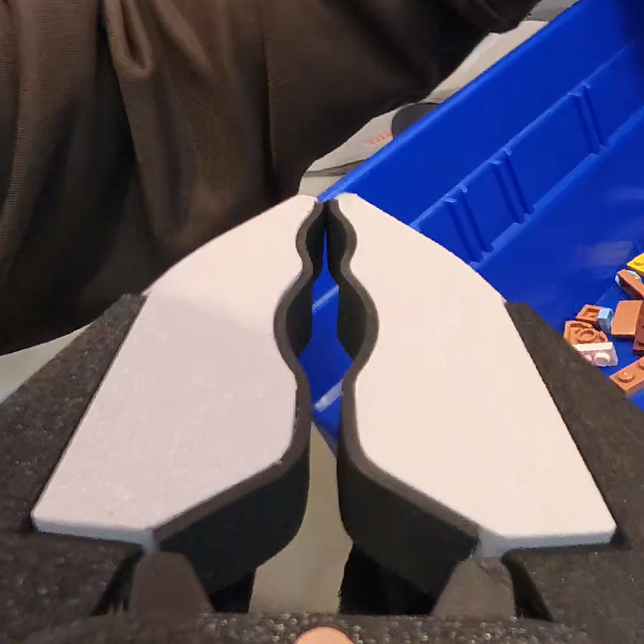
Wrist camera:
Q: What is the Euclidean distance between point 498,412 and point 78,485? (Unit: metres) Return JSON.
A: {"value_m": 0.050}
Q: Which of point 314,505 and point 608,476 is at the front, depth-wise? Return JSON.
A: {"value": "point 608,476"}
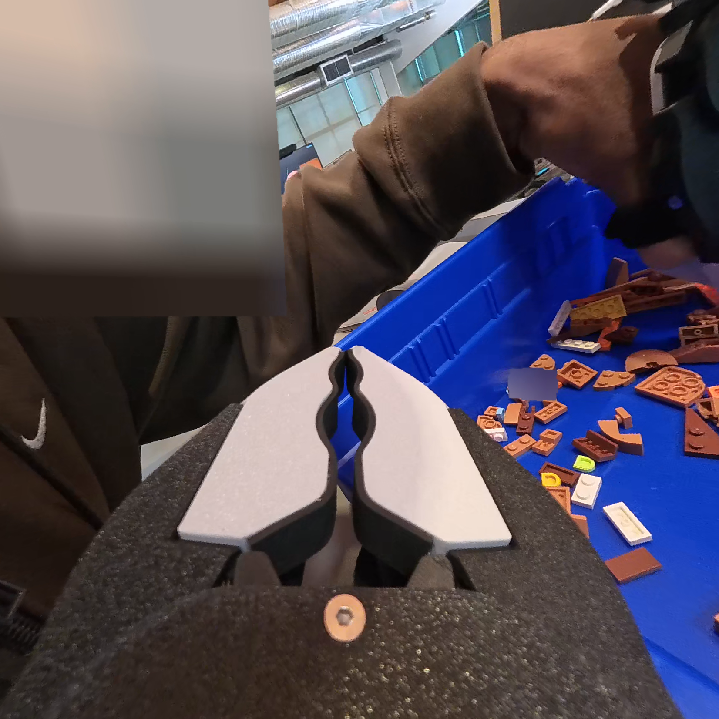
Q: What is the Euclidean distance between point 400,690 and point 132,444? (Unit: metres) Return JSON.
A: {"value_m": 0.276}
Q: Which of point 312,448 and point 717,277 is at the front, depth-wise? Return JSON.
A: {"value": "point 312,448"}
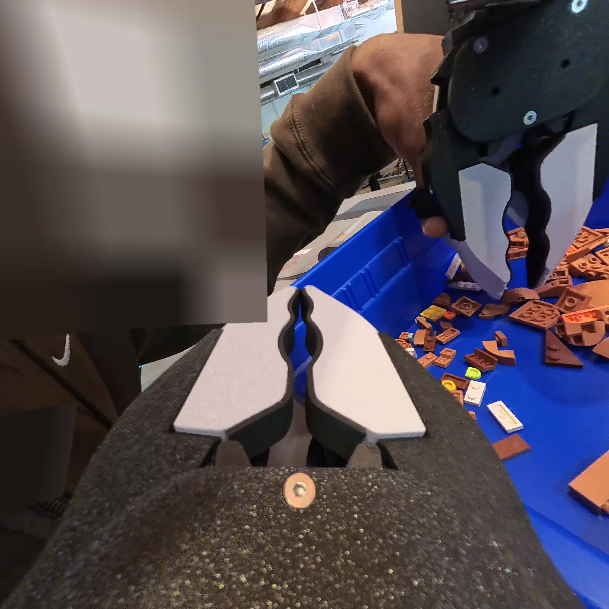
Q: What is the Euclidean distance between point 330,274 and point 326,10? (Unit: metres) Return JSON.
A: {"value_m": 7.129}
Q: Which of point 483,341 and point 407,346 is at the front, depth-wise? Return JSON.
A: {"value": "point 483,341"}
